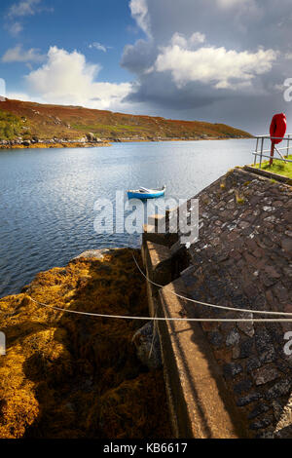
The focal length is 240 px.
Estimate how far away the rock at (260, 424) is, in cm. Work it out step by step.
Edges: (250, 425), (270, 423)
True size ≈ 32.4 cm
Apparent size = √((270 − 250)² + (425 − 423)²) = 20 px
Depth = focal length × true size ÷ apparent size = 240 × 32.4 ÷ 20 = 388.8 cm
